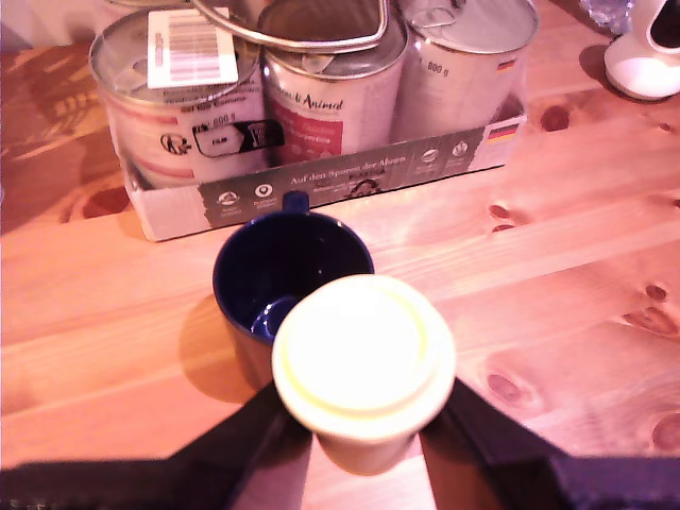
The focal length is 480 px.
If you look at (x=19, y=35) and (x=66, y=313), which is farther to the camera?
(x=19, y=35)

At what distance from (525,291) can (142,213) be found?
277 millimetres

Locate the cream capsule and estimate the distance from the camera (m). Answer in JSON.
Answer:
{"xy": [364, 356], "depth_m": 0.088}

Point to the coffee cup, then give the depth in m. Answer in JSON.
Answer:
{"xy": [283, 272], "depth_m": 0.305}

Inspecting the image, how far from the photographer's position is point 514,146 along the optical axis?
1.334 feet

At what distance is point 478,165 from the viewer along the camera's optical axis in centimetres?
41.1

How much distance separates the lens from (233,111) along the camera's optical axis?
0.964ft

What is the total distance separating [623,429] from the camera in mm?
304

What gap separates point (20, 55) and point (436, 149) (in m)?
0.413

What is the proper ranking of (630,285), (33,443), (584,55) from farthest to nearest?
(584,55), (630,285), (33,443)

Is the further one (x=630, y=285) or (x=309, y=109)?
(x=630, y=285)

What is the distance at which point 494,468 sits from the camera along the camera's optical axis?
0.241 ft

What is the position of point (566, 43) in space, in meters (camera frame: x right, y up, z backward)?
(0.251, 0.234, -0.534)

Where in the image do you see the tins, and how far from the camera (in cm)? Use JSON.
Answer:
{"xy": [319, 97], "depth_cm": 30.6}

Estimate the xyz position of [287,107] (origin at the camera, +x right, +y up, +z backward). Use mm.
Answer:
(-33, 96, -315)

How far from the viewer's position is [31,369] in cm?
30.5

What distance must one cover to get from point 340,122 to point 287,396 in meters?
0.263

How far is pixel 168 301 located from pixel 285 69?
0.174 m

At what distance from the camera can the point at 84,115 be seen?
43.0cm

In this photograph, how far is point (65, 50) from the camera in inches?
18.84
